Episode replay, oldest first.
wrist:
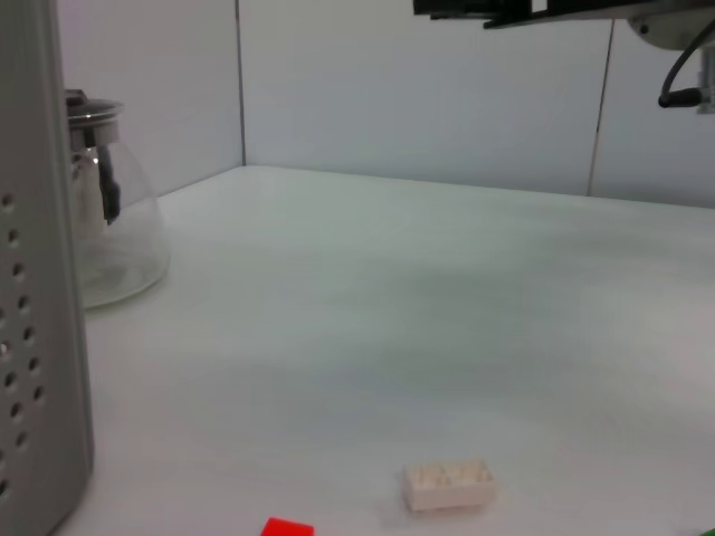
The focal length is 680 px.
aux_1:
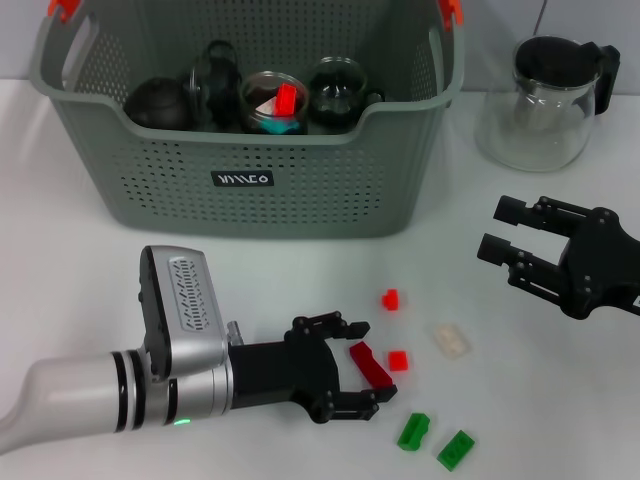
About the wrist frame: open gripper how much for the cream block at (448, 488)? around 0.017 m
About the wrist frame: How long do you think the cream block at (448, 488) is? around 0.034 m
